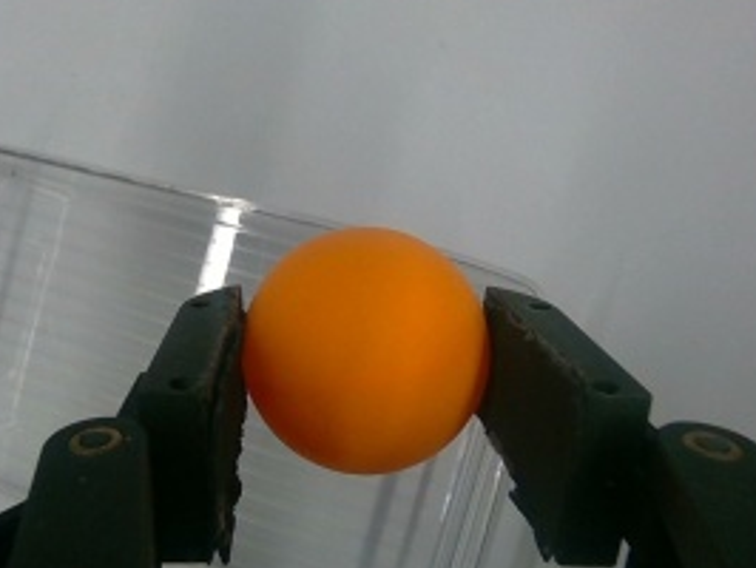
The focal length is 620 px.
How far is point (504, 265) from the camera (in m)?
0.256
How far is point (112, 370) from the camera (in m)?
0.289
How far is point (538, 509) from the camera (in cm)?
7.5
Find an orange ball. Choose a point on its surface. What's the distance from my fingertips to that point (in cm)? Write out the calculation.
Where the fingertips would meet: pixel (362, 339), depth ≈ 11.4 cm
Orange ball: pixel (365, 342), depth ≈ 7.8 cm
Ahead = object depth − fingertip depth = 7.8 − 11.4 = -3.6 cm
Right of the fingertips ≈ -0.3 cm
Down from the fingertips ≈ -0.2 cm
Total distance = √(ahead² + right² + down²) = √((-3.6)² + (-0.3)² + (-0.2)²) = 3.6 cm
